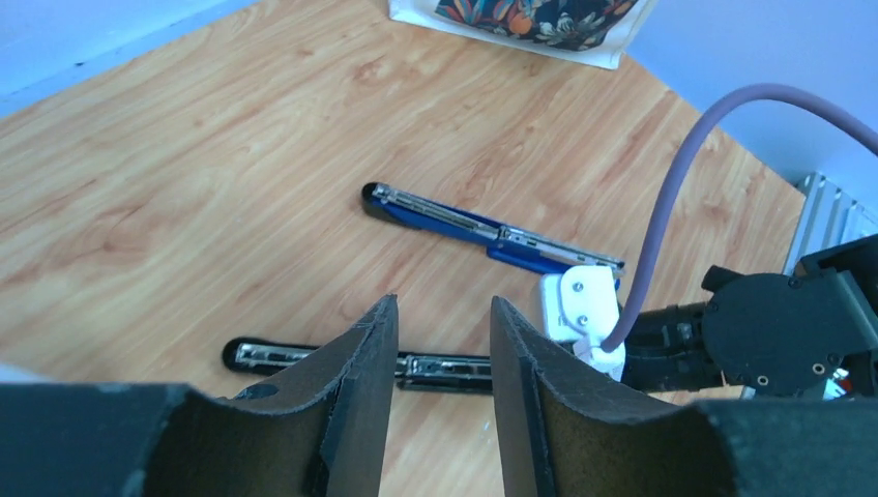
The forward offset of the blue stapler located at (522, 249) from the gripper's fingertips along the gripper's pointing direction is 8.1 inches.
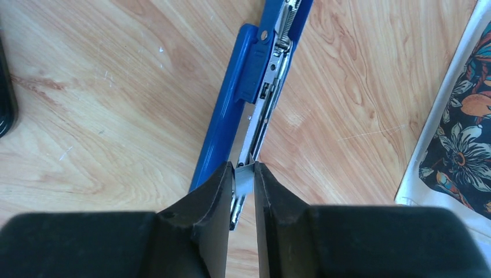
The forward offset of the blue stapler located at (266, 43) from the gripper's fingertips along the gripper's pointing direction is 2.2 inches.
